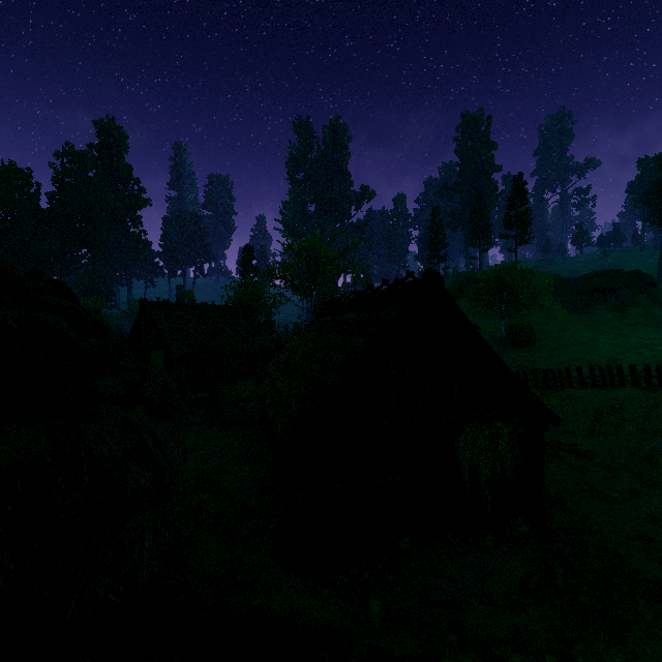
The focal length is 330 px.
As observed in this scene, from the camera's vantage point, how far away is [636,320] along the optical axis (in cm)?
4150

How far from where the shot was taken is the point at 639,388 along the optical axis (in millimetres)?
17875

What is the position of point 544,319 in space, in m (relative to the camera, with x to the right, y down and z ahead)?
(30.55, -1.70, 47.34)

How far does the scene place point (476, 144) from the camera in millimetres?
79812

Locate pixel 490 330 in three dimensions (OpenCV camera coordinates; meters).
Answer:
(22.83, -0.07, 47.28)

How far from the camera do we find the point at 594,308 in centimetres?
4612

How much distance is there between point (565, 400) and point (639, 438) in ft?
14.4

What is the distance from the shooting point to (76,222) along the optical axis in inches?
2798

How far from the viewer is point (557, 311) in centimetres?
4756

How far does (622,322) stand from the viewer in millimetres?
42125

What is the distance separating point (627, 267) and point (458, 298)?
5242cm

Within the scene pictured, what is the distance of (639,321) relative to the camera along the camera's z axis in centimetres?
4125

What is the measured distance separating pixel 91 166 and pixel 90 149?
32.5 feet

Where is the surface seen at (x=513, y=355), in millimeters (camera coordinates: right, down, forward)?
(20149, 2683, 36531)

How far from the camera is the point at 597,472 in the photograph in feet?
46.8
